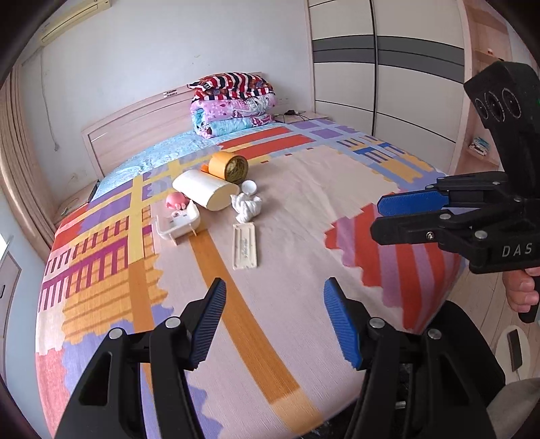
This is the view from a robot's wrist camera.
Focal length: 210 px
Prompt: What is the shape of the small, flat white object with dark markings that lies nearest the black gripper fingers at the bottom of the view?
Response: Rectangular

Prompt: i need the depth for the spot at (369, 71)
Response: 51.7 in

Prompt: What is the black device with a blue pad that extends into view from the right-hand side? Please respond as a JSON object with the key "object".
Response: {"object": "gripper"}

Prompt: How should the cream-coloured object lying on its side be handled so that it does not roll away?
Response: Grip it firmly across its sides.

